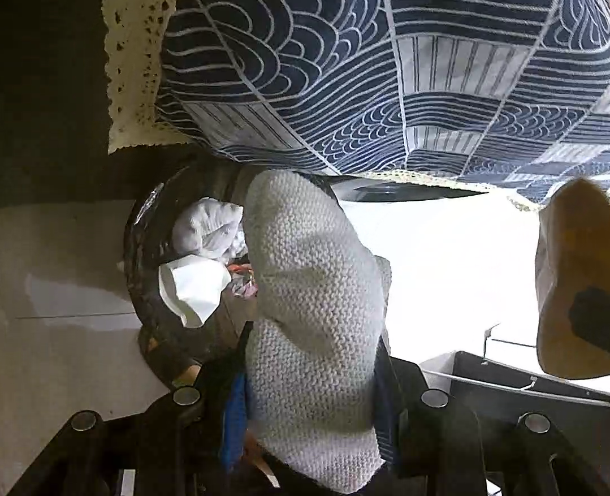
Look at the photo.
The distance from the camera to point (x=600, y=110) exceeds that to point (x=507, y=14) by 6.6 cm.
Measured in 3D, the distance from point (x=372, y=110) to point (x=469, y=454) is 21.5 cm.
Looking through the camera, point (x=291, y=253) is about 10.0 cm away.
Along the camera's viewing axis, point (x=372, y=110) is 22.3 cm out.
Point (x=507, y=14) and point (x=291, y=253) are 13.4 cm apart.
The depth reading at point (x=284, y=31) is 10.8 cm.
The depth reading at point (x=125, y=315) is 76.1 cm.
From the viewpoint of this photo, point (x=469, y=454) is 5.8 cm away.
